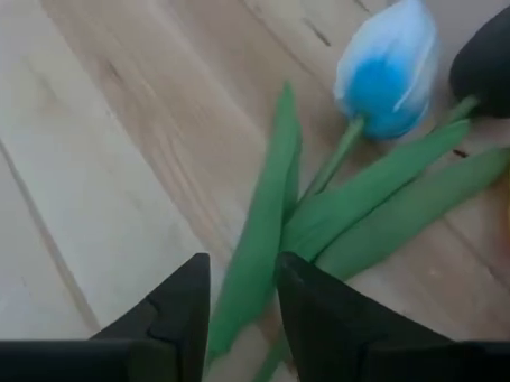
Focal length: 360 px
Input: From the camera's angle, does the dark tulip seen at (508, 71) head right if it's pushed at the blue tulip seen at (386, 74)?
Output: no
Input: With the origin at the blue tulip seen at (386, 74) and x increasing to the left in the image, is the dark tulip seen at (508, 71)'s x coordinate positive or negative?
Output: negative
